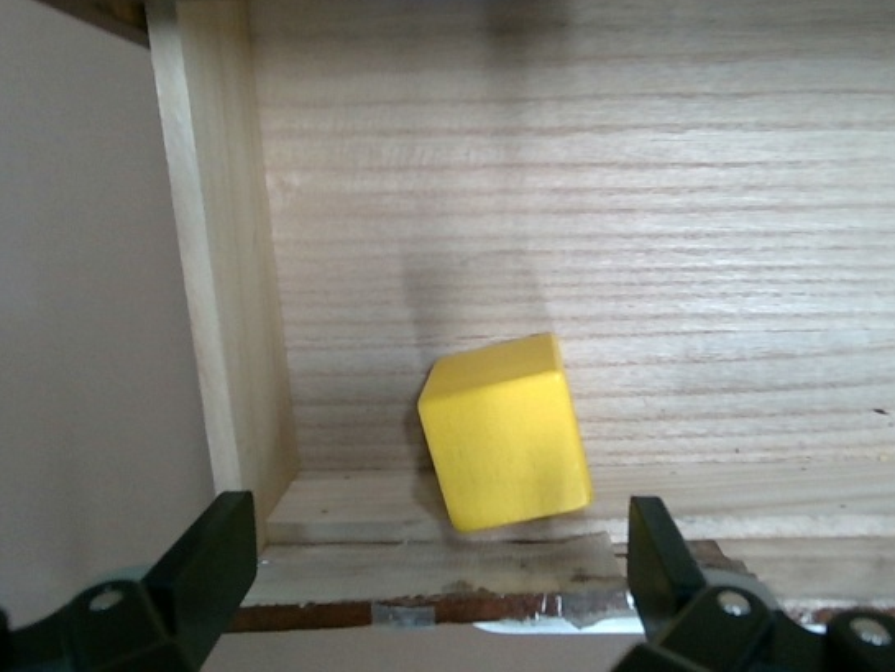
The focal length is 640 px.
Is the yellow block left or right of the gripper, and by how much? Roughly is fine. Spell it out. Right: fourteen millimetres.
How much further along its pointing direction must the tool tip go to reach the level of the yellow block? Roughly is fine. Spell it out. Forty-three millimetres.
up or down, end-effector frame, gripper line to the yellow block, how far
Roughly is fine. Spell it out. Up: nine millimetres.
